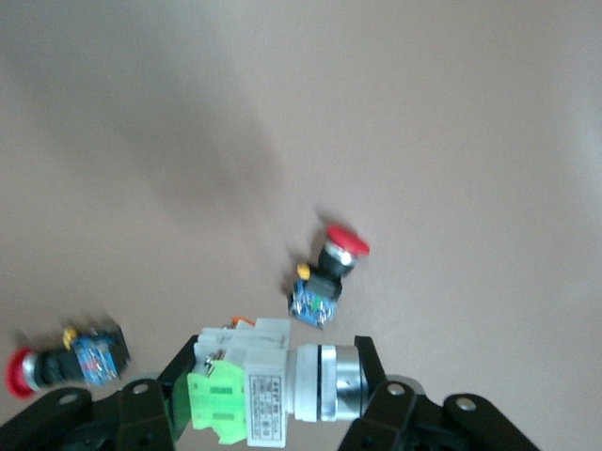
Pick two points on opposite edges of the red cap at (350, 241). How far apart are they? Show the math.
Actual size ~ 3.6 cm
Opposite edges: (328, 229), (368, 252)
Apparent size = sqrt((368 - 328)**2 + (252 - 229)**2) = 46 px
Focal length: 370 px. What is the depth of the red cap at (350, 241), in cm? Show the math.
Depth = focal length * actual size / apparent size = 370 * 3.6 / 46 = 29.0 cm
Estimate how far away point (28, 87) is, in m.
0.26
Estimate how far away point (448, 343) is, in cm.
34.1
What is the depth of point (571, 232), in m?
0.33
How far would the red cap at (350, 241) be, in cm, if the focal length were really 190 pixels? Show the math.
Depth = focal length * actual size / apparent size = 190 * 3.6 / 46 = 14.9 cm
